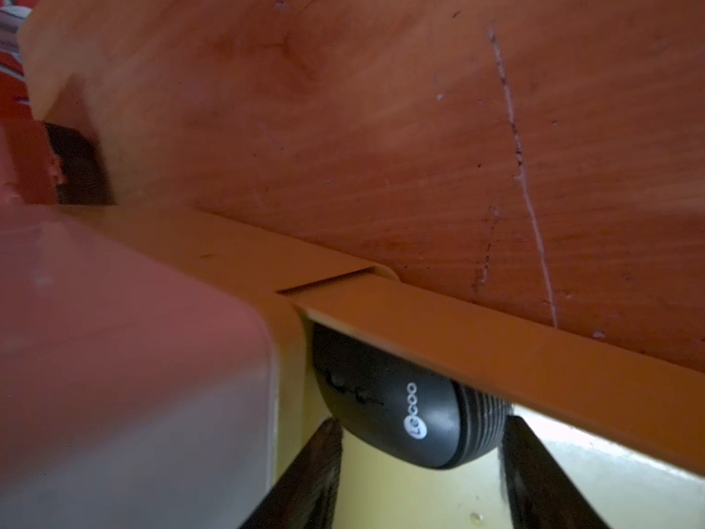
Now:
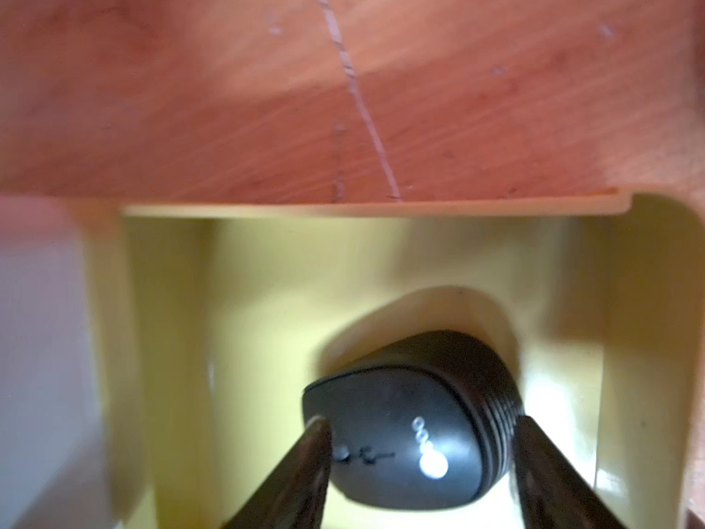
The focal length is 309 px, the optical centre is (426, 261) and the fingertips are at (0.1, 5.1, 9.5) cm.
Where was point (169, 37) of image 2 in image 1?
[327, 83]
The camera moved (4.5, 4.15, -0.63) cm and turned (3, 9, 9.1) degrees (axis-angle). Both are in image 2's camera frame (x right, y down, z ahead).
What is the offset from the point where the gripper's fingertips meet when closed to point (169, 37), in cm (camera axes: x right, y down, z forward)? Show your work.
Same point in image 1: (327, 83)
Lens distortion: small
Without the rotation = (327, 83) rotated by (-3, -9, -9.1) degrees = (246, 114)
Parallax in x = 246 − 169 = 77 px
Pixels from centre = 246 − 426 = -180 px
Depth = (focal length × move right − pixels from centre × move ahead) ÷ parallax = (309 × 4.5 − (-180) × (-0.63)) ÷ 77 = (1390.5 − 113.4) ÷ 77 = 1277.1 ÷ 77 = 16.6 cm
Right of the camera ≈ -13.8 cm
Down from the camera ≈ -11.2 cm
Offset = (right, down, depth) − fingertips = (-13.8, -11.2, 16.6) − (0.1, 5.1, 9.5) = (-13.9, -16.3, 7.1) cm
Would the fingertips close on that exact spot? no
